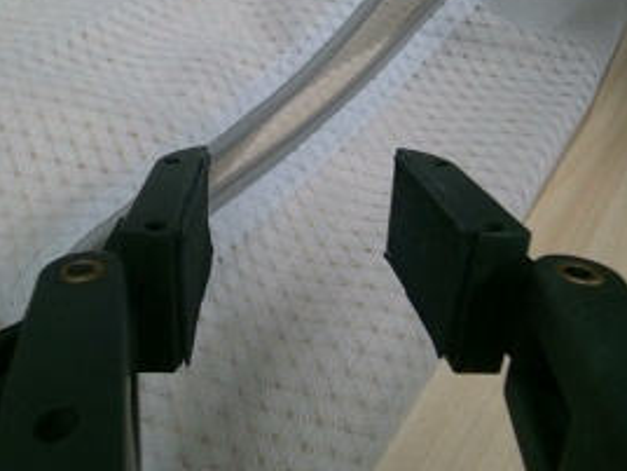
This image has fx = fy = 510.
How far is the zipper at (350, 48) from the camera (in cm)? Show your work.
Physical span ~ 2.2 cm
Endpoints: (336, 33), (375, 74)
Span in pixels = sqrt((375 - 336)**2 + (74 - 33)**2) = 57 px
Distance = focal length * physical span / span in pixels = 510 * 2.2 / 57 = 19.7 cm
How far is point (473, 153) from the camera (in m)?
0.181
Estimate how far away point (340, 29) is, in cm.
19.7
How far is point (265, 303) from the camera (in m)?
0.141
